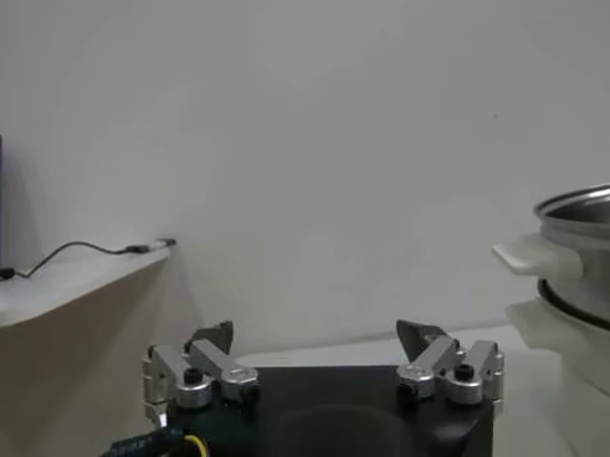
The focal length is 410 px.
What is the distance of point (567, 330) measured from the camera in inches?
12.12

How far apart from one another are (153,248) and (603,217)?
59.6 centimetres

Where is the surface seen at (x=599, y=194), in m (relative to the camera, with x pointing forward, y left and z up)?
(0.417, -0.297, 0.034)

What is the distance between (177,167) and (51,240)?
11.29 inches

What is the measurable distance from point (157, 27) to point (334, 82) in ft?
1.014

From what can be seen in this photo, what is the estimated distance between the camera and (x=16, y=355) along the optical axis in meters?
0.784

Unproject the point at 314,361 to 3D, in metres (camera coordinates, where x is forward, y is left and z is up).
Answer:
(0.634, -0.015, -0.208)

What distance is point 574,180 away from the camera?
0.615 metres

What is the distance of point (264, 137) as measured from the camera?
26.22 inches

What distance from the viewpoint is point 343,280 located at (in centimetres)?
68.1

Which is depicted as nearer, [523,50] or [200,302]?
[523,50]

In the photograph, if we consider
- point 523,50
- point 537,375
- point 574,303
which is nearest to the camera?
point 574,303

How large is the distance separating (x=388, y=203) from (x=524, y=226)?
0.689ft

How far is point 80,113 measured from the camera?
0.702 metres

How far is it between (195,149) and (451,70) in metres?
0.422

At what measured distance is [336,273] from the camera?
0.681 metres

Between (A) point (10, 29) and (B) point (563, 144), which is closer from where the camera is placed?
(B) point (563, 144)

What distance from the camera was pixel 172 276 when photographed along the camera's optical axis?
2.357 feet

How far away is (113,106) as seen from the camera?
693 mm

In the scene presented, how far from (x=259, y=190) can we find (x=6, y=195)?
48.5 cm

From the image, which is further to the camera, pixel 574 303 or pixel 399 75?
pixel 399 75

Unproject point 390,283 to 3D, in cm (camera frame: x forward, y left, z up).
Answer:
(67.2, -14.0, -9.1)

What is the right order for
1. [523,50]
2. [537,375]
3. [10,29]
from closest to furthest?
[537,375]
[523,50]
[10,29]
